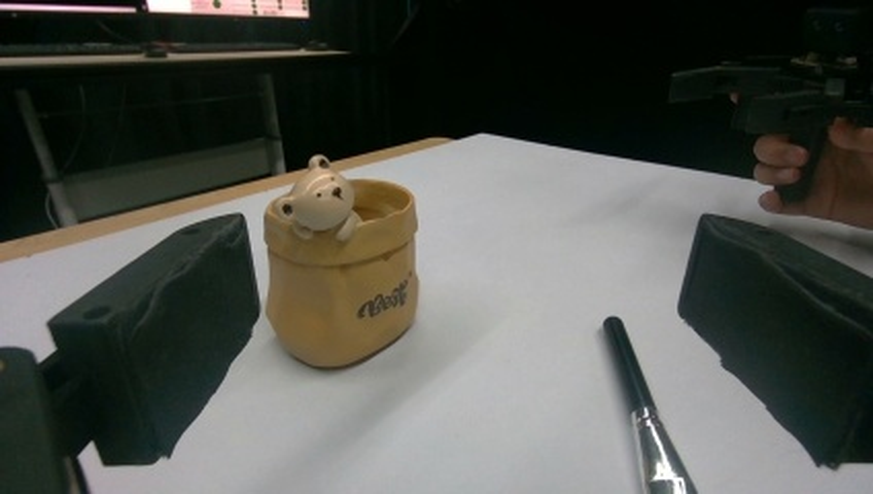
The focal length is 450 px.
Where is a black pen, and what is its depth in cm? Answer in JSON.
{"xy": [661, 468], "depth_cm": 17.3}
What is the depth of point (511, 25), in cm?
119.9
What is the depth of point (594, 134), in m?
1.078
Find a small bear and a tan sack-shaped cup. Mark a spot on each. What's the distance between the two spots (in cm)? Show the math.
Small bear: at (316, 204), depth: about 18.6 cm
Tan sack-shaped cup: at (340, 225), depth: about 19.9 cm
Difference across the image: about 1.1 cm
Depth difference = 19.9 - 18.6 = 1.3 cm
Distance = sqrt(difference across the image^2 + depth difference^2) = sqrt(1.1^2 + 1.3^2) = 1.7 cm
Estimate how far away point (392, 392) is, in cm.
21.9
